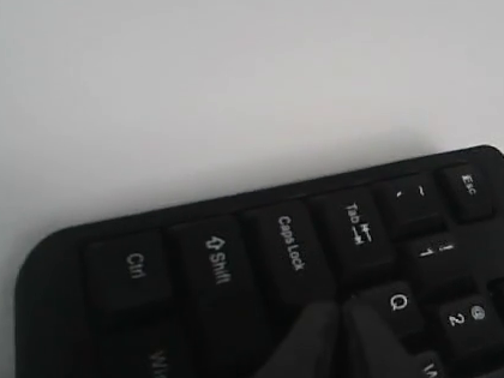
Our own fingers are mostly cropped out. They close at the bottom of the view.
how far ahead along the gripper direction is the keyboard at 135,264
Report lengths in millimetres. Roughly is fine.
Answer:
25 mm
So if I just push forward from here, do I pass within 30 mm of the keyboard at 135,264?
Answer:
nope
